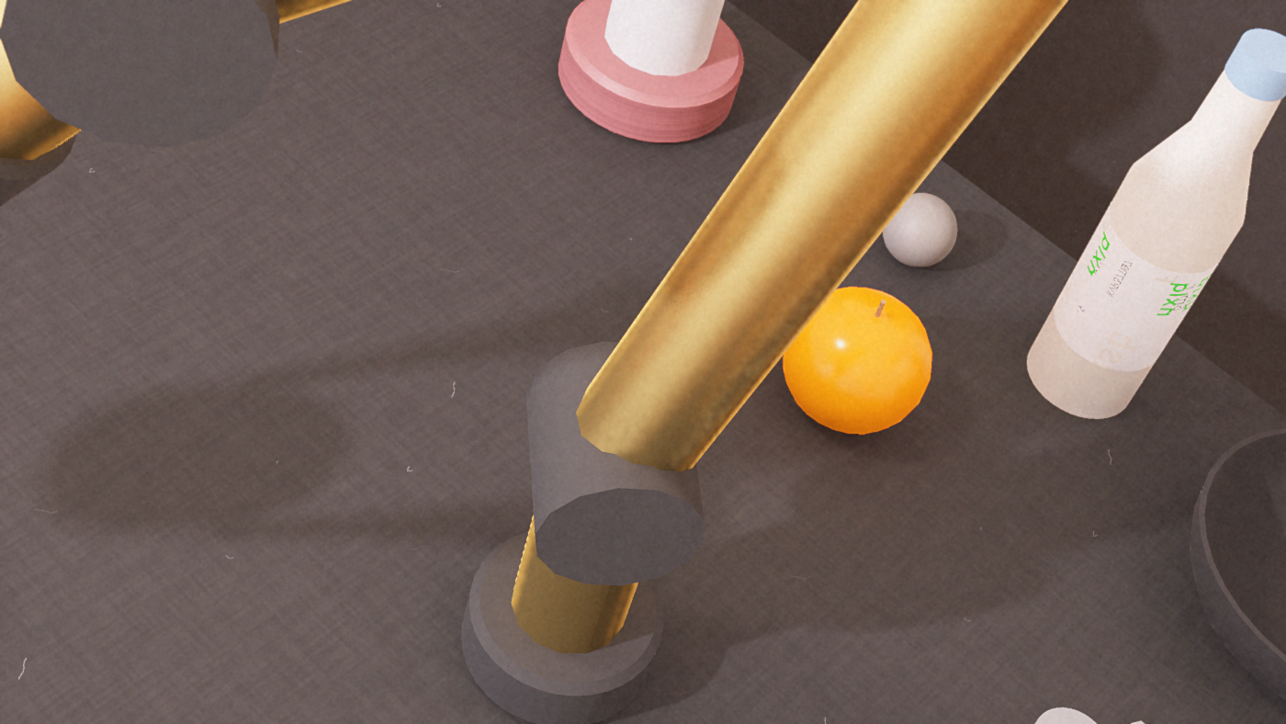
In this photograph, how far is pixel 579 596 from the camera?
0.738 metres

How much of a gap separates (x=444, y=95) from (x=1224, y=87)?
431mm

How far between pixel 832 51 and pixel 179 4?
21.3 centimetres

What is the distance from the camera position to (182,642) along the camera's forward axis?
2.548 feet

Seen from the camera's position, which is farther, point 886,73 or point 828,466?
point 828,466

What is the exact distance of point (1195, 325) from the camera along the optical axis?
57.71 inches

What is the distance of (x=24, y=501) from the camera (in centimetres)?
80.6

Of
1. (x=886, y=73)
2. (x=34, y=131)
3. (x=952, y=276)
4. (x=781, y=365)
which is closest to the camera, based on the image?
(x=34, y=131)

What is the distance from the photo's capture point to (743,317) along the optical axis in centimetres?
61.5

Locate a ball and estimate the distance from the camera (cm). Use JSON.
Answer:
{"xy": [921, 231], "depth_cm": 99.0}

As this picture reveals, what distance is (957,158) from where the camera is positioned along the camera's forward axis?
1.554 m

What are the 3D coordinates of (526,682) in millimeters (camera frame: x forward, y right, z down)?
(762, -49, 134)

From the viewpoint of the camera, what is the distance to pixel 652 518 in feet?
2.235

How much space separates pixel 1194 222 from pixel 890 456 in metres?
0.188

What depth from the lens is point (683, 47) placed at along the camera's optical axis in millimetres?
1016

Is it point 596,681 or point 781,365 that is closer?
point 596,681

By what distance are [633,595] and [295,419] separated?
20.2cm

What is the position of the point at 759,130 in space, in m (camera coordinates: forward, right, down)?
(1.070, 0.068, -0.137)
